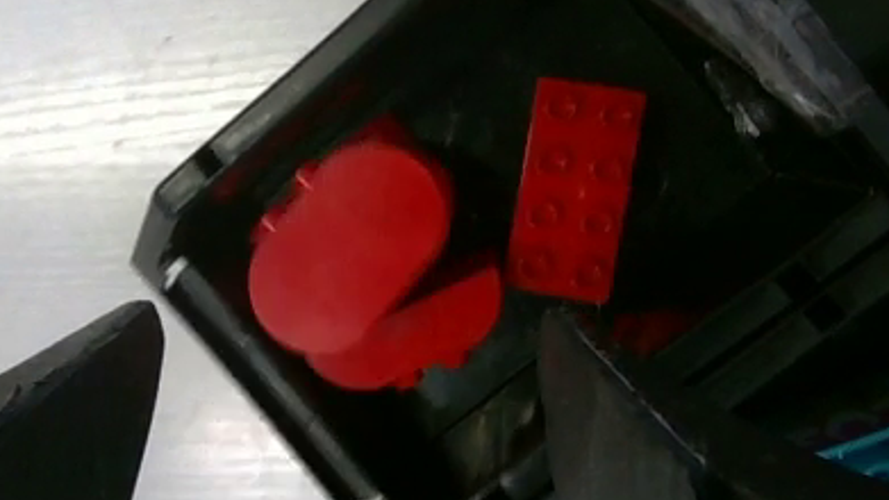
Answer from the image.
**From the jaws, how far left or right is the red lego brick near [574, 189]? Tell me briefly.**
Close to 6.2 centimetres right.

**How far forward until the jaws are level with the red lego brick near [574, 189]? Tell me briefly.**
9.1 centimetres along the approach axis.

